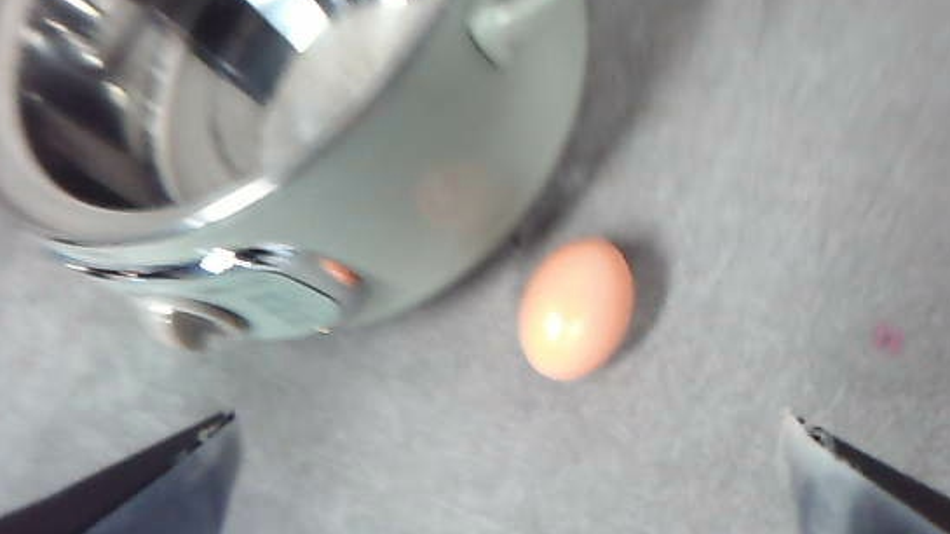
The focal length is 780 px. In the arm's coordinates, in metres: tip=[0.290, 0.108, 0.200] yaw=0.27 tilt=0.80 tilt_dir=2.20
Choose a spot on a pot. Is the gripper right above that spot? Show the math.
Pot: pixel (267, 93)
Where the gripper would land: (689, 519)
Gap right in the image ≈ -0.198 m
Gap up in the image ≈ 0.213 m
Image right, in the arm's axes = (cos(yaw), sin(yaw)) = (cos(0.27), sin(0.27)) = (0.964, 0.267)
Image up, in the arm's axes = (-sin(yaw), cos(yaw)) = (-0.267, 0.964)
Move = gap right · image right + gap up · image up = -0.198 · (0.964, 0.267) + 0.213 · (-0.267, 0.964) = (-0.248, 0.152) m
Goal = tip + move = (0.290, 0.108) + (-0.248, 0.152) = (0.042, 0.260) m
Length of the move = √((-0.248)² + 0.152²) = 0.291 m
Lined up (within 0.02 m)? 0.291 ≥ 0.02, so no
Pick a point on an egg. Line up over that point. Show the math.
Egg: pixel (577, 297)
Where the gripper would land: (689, 519)
Gap right in the image ≈ -0.032 m
Gap up in the image ≈ 0.079 m
Image right, in the arm's axes = (cos(yaw), sin(yaw)) = (cos(0.27), sin(0.27)) = (0.964, 0.267)
Image up, in the arm's axes = (-sin(yaw), cos(yaw)) = (-0.267, 0.964)
Move = gap right · image right + gap up · image up = -0.032 · (0.964, 0.267) + 0.079 · (-0.267, 0.964) = (-0.052, 0.068) m
Goal = tip + move = (0.290, 0.108) + (-0.052, 0.068) = (0.238, 0.176) m
Length of the move = √((-0.052)² + 0.068²) = 0.086 m
Lined up before the move (within 0.02 m)? 0.086 ≥ 0.02, so no
